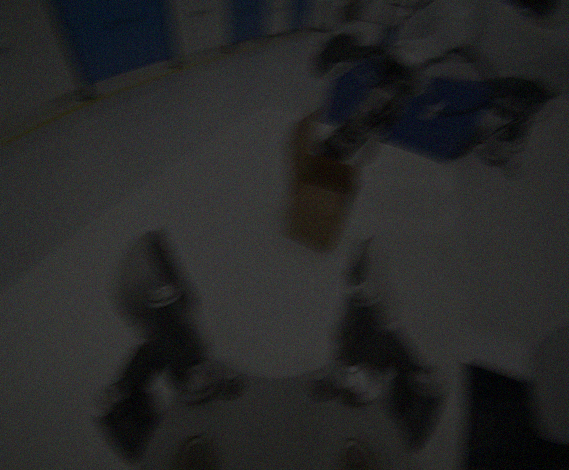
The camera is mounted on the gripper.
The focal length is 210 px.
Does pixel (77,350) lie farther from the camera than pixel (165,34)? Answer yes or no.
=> no
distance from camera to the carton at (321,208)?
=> In this image, the depth of the carton at (321,208) is roughly 30.0 cm.
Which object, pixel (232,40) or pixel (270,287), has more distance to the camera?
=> Of the pair pixel (232,40) and pixel (270,287), the one farther out is pixel (232,40).
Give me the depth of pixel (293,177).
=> The depth of pixel (293,177) is 29.6 cm.
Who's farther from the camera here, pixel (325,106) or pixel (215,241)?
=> Of pixel (325,106) and pixel (215,241), the one with the larger depth is pixel (325,106).
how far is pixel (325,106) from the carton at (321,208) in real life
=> A string stretched from the carton at (321,208) to pixel (325,106) would measure 287.1 cm.
